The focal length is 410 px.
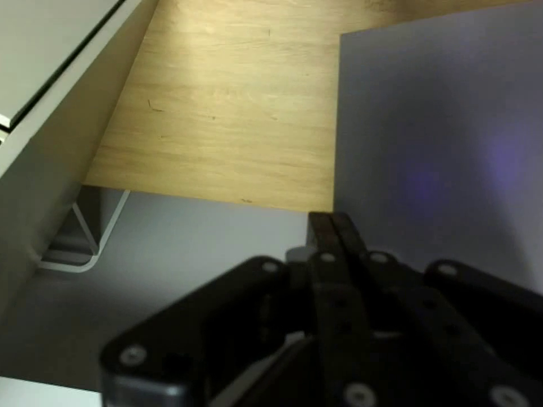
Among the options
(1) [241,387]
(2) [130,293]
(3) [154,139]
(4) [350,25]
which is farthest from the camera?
(2) [130,293]

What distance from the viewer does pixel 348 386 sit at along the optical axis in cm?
7.6

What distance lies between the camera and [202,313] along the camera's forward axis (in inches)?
4.15

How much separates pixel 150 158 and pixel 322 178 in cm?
37.1

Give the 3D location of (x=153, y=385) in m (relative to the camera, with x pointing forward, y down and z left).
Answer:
(0.089, 0.040, 0.026)

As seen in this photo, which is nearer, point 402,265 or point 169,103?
point 402,265

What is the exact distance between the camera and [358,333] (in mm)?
93

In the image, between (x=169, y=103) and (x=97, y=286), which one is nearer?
(x=169, y=103)

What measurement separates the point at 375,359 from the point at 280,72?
66.2 cm

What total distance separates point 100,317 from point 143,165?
0.484m

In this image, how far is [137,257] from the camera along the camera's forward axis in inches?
48.25

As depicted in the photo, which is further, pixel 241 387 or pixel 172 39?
pixel 172 39

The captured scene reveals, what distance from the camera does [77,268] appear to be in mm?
1182

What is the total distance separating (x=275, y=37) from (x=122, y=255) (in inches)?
33.15

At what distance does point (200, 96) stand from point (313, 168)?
26.9 cm

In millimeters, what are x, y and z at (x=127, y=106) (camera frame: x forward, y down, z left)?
(789, -188, 279)

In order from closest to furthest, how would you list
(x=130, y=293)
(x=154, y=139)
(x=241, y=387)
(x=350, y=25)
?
1. (x=241, y=387)
2. (x=350, y=25)
3. (x=154, y=139)
4. (x=130, y=293)

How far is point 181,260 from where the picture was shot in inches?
48.67

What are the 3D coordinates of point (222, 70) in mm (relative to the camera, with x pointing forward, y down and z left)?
(709, -228, 84)

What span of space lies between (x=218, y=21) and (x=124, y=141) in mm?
348

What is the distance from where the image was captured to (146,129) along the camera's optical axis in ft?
2.714

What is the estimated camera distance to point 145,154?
0.879 m

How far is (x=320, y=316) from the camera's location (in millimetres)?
98
